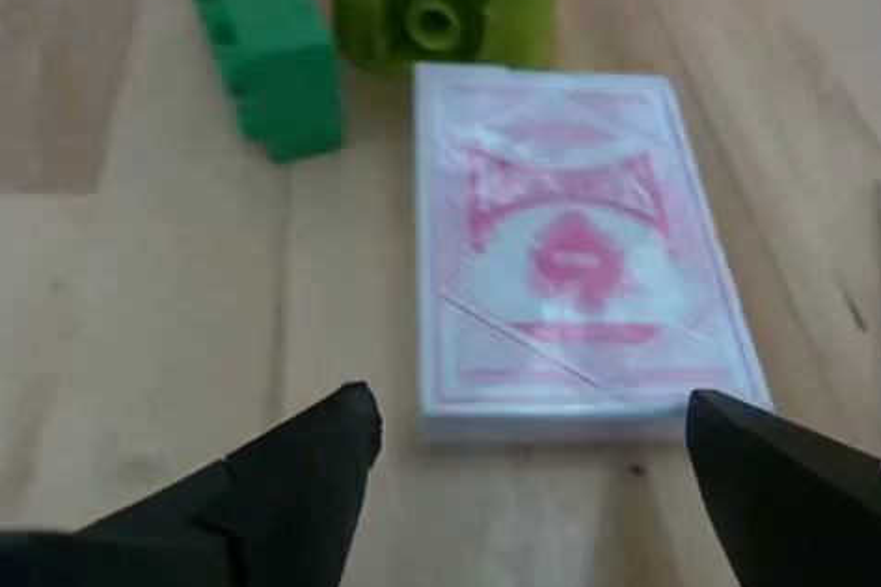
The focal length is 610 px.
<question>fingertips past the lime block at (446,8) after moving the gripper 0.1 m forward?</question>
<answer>Yes.</answer>
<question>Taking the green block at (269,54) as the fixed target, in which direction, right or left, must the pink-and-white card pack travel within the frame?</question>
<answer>Left.</answer>
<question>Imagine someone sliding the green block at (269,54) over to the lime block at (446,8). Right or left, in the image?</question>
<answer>Right.</answer>
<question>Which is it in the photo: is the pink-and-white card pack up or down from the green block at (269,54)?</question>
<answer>Down.</answer>
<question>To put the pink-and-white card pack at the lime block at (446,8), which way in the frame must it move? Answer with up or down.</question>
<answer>Up.</answer>
